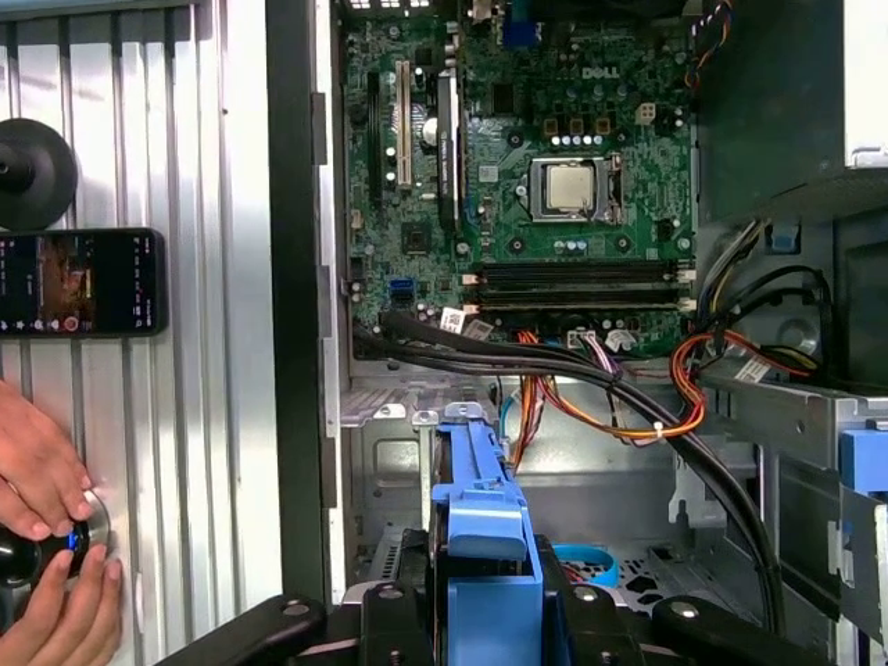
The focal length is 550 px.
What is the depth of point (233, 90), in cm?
40.9
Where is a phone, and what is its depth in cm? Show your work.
Location: (90, 283)
Edges: (82, 231), (84, 336)
Apparent span = sqrt((84 - 82)^2 + (336 - 231)^2) = 105 px
True span: about 7.7 cm
Distance from the camera = focal length * true span / apparent span = 550 * 7.7 / 105 = 40.3 cm
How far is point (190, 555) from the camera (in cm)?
41.8
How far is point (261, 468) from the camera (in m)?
0.415
